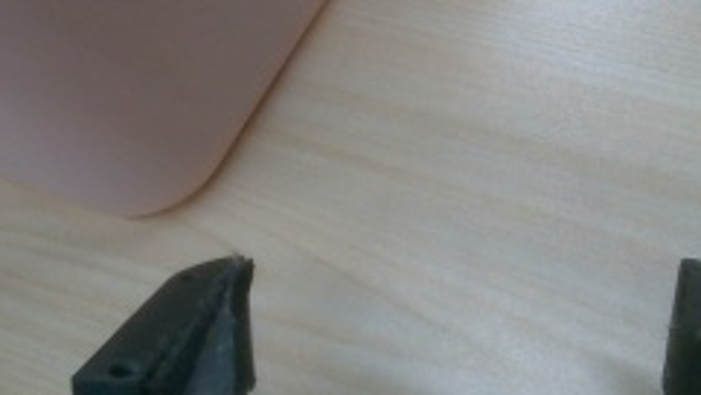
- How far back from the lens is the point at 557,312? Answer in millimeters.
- Approximately 136 mm.
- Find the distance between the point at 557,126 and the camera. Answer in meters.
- Approximately 0.162 m.
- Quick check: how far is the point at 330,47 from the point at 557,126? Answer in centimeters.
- Approximately 7.0 cm.
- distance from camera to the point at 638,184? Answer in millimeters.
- Approximately 149 mm.
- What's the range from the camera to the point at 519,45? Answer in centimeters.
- Approximately 17.9 cm.
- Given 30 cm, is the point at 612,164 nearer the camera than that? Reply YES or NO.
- YES.
